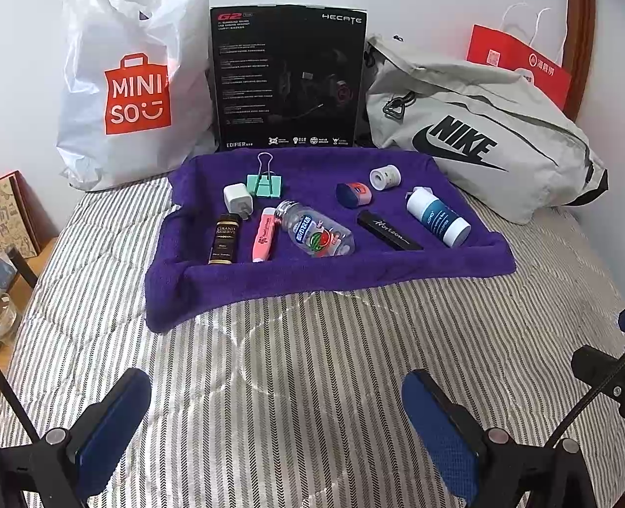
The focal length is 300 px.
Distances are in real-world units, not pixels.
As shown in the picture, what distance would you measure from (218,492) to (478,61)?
2.286 feet

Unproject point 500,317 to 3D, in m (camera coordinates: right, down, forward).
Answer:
(0.200, 0.060, 0.269)

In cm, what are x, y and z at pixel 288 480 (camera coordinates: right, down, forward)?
(-1.2, 14.6, 15.7)

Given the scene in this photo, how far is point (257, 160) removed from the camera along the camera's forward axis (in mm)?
384

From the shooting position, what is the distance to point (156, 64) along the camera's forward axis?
0.897ft

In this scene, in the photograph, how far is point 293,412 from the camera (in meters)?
0.193

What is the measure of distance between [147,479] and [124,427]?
0.132 meters

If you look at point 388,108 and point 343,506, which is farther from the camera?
point 388,108

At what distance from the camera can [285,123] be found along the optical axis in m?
0.429

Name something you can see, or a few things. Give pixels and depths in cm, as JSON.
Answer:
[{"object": "brown bottle", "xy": [225, 239], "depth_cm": 29.0}, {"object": "white plastic bag", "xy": [129, 90], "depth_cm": 27.7}, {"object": "grey bag", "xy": [469, 139], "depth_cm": 36.7}, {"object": "black box", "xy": [288, 75], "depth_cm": 37.6}]

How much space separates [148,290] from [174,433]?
11.0cm

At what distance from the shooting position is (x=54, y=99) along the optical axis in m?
0.360

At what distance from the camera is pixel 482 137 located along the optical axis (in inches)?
14.04

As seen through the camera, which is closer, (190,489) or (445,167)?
(190,489)

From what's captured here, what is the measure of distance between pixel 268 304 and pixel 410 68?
36.2cm

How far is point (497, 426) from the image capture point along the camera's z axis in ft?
0.612

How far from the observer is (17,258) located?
1.254ft

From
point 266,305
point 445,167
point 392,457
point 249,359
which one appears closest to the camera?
point 392,457
